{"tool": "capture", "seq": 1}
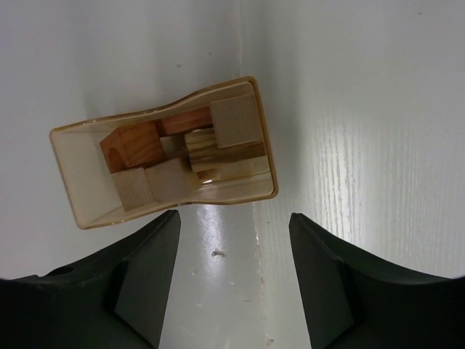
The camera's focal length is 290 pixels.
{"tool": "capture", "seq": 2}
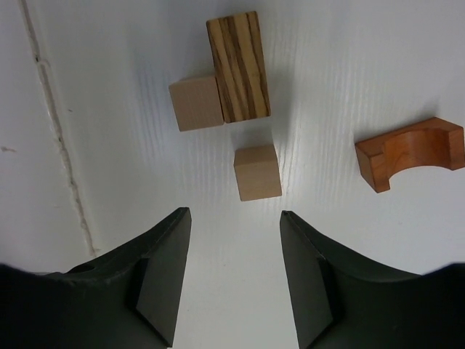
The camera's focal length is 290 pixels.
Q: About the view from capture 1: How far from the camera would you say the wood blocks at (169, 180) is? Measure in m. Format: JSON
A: {"estimate_m": 0.216}
